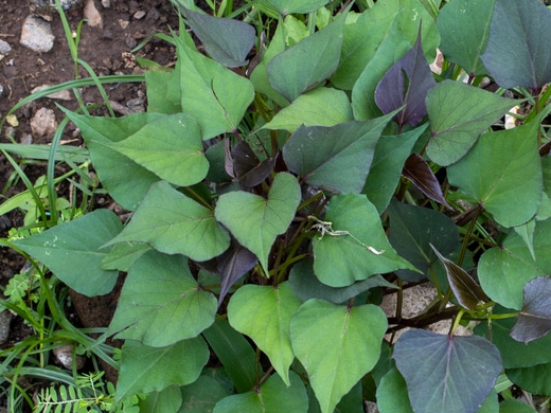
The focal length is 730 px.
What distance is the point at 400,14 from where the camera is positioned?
5.27 feet

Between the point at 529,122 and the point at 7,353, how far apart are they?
1.39m

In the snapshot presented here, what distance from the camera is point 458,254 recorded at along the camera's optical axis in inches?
68.8

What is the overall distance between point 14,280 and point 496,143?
1.26 metres

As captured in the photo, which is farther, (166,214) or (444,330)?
(444,330)

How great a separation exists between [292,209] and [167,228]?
24cm

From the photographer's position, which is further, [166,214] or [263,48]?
[263,48]

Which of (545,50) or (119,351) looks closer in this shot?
(545,50)

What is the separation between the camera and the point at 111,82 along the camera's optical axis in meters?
2.09

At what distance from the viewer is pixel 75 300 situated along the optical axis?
1.99 meters

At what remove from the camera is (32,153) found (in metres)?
2.10

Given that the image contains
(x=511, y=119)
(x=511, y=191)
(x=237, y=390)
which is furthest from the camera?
(x=511, y=119)

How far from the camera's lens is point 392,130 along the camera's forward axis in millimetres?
1517

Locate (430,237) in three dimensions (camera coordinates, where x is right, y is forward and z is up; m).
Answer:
(0.32, 1.50, -0.07)

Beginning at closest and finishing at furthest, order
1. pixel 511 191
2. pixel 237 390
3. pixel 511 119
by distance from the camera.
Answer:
pixel 511 191 → pixel 237 390 → pixel 511 119

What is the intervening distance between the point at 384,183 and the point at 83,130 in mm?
602

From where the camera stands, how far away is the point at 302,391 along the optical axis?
150 cm

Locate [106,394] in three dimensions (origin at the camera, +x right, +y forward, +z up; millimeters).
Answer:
(-414, 1889, -466)

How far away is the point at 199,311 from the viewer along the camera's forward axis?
4.76 feet

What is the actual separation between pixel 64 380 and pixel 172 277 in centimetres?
64

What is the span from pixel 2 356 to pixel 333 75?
1142mm

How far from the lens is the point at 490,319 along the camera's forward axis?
1.48m

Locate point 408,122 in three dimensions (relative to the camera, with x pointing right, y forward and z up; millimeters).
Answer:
(277, 1501, 176)
